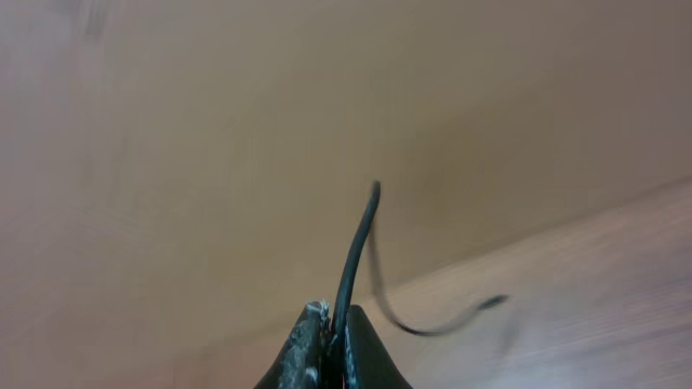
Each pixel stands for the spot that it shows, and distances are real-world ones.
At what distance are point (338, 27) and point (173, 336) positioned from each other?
613 mm

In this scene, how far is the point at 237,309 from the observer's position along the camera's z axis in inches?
23.55

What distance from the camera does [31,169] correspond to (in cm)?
36.5

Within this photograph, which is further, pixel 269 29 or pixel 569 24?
pixel 569 24

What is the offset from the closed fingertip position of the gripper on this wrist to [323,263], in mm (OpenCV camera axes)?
(-29, 73, 438)

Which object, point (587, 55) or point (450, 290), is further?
point (450, 290)

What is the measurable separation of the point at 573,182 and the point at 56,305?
30.63 inches

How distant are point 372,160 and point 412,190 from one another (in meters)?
0.076

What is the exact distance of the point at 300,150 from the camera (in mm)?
385

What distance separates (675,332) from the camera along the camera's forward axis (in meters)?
0.394

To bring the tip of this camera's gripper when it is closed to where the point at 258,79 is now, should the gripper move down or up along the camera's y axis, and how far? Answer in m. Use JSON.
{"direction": "up", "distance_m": 0.139}

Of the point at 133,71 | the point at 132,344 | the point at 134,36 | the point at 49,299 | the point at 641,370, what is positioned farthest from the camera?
the point at 132,344

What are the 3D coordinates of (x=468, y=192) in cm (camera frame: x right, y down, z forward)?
(16.5, 0.1, 46.0)

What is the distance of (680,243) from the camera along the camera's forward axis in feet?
1.450

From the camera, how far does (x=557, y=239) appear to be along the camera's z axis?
51.5cm

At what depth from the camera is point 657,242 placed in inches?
17.87

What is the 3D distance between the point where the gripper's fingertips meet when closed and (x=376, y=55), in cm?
27.9

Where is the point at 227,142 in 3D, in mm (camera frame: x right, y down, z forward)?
(-121, -53, 367)

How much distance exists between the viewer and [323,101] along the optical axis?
347 mm

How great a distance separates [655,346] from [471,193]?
10.29 inches

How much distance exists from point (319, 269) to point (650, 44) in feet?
1.555

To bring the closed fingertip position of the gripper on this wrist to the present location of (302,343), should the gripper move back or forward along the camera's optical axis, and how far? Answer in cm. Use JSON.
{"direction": "back", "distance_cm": 2.5}

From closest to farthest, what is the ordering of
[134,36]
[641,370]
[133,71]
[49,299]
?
[134,36] → [133,71] → [641,370] → [49,299]

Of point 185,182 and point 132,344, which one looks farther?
point 132,344

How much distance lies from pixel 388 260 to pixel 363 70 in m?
0.313

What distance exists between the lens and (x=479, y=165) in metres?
0.429

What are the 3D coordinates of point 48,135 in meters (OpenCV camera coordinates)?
(-0.289, -0.056, 0.340)
